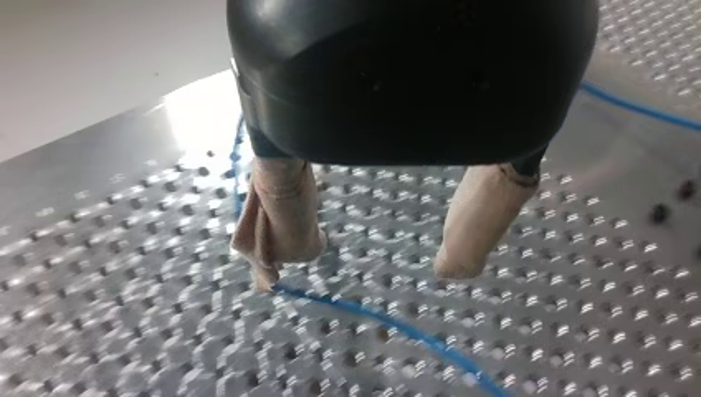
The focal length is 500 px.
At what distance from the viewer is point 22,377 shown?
0.218 metres

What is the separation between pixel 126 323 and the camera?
23.6 centimetres

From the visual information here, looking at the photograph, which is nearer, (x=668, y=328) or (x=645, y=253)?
(x=668, y=328)

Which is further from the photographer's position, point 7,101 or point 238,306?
point 7,101

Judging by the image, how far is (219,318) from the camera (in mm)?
240

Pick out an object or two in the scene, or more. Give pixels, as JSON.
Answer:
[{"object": "blue cable", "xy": [374, 316]}]

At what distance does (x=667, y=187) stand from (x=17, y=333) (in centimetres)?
36.0

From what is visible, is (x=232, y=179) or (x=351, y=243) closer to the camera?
(x=351, y=243)

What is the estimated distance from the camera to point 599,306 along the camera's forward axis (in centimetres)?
25.7

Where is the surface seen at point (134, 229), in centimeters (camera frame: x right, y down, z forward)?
(-11.7, 0.8, 26.7)

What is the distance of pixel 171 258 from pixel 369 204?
11.0 cm

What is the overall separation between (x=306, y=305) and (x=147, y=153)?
138mm

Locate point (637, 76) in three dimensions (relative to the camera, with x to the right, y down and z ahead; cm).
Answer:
(20.6, -10.1, 36.9)

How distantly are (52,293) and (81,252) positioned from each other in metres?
0.025

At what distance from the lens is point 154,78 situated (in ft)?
1.115

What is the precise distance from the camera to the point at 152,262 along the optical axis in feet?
0.839

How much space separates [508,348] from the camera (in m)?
0.241

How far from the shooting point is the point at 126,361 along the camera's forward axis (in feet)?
0.739
